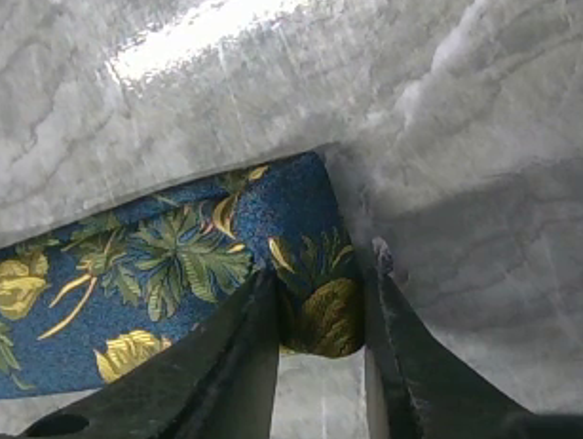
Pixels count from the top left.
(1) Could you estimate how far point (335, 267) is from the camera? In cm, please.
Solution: about 14.3 cm
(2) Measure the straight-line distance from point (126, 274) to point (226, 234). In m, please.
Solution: about 0.030 m
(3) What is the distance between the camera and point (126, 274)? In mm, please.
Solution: about 167 mm
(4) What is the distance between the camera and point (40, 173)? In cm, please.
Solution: about 17.8 cm
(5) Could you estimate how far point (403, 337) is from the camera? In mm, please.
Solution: about 107 mm
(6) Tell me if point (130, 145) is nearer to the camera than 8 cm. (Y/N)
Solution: N
